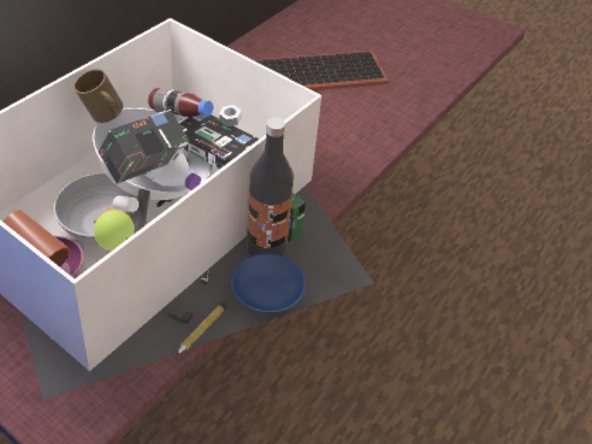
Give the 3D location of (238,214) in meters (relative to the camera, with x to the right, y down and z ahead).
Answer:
(-0.105, -0.013, 1.403)

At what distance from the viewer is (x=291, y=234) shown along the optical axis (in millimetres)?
1453

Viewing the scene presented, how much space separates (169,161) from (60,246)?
23.8 centimetres

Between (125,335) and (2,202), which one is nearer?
(125,335)

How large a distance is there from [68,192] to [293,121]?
45.4 centimetres

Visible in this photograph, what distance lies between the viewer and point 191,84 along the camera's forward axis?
165.8 centimetres

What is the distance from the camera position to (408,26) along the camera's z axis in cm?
204.2

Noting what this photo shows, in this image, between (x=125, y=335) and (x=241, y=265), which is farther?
(x=241, y=265)

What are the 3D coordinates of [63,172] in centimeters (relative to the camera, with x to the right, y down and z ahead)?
(-47.8, -10.1, 155.0)

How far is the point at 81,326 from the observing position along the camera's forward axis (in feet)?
3.817

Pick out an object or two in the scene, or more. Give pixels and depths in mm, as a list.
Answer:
- bottle [179,102]: 1475 mm
- bowl [268,282]: 1396 mm
- marker [203,326]: 1309 mm
- box [214,139]: 1465 mm

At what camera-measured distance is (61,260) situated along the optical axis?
1355 millimetres

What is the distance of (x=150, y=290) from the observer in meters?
1.277

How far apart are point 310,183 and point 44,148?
53.9 cm

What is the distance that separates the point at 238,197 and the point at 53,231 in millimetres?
369

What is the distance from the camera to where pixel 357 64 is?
73.61 inches

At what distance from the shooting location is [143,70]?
62.77 inches
